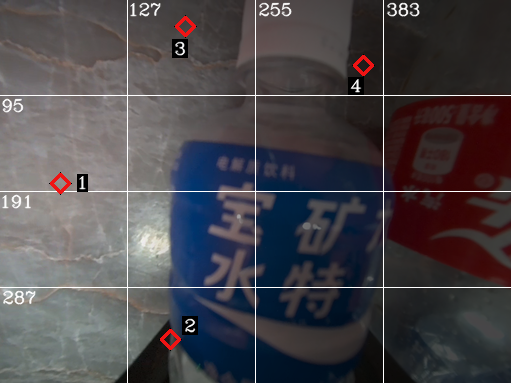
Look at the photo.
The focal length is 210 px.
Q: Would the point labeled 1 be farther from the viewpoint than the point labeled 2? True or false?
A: True
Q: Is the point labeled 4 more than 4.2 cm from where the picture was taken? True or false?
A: True
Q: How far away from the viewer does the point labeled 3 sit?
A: ~8.9 cm
